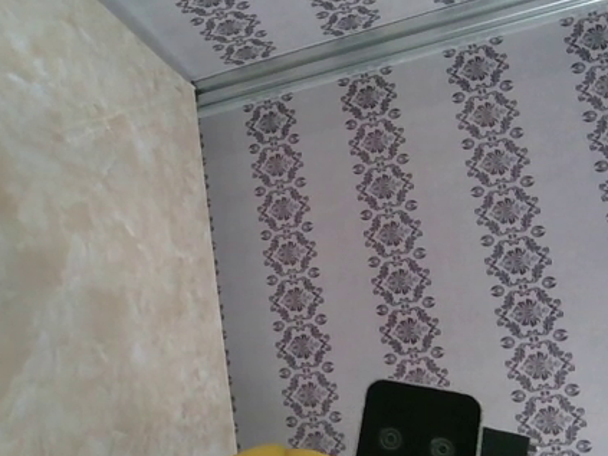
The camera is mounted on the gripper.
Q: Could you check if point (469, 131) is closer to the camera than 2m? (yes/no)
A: Yes
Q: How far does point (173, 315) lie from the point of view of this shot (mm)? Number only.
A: 537
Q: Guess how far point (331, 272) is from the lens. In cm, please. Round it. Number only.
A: 71
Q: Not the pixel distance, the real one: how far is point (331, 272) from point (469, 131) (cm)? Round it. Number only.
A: 24
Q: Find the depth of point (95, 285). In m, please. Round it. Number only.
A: 0.43
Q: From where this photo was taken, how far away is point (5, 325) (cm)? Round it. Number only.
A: 33
